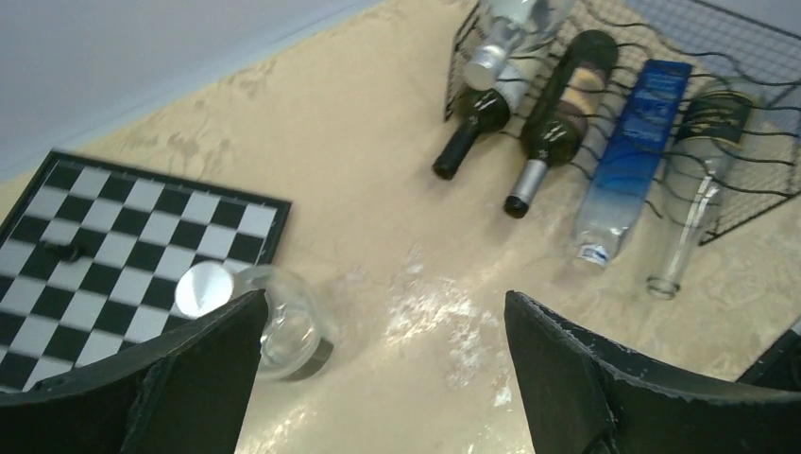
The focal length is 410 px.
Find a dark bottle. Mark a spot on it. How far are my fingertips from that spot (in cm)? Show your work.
Where the fingertips would meet: at (384, 297), depth ≈ 14.8 cm
Dark bottle: at (485, 108), depth ≈ 49.1 cm
Ahead = object depth - fingertip depth = 49.1 - 14.8 = 34.3 cm
Right of the fingertips ≈ 10.3 cm
Down from the fingertips ≈ -17.2 cm
Total distance = sqrt(ahead^2 + right^2 + down^2) = sqrt(34.3^2 + 10.3^2 + (-17.2)^2) = 39.7 cm
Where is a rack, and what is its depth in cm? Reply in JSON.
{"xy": [682, 30], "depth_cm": 63.6}
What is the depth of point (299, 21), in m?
0.617
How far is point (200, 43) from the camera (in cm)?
55.5
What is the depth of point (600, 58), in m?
0.521
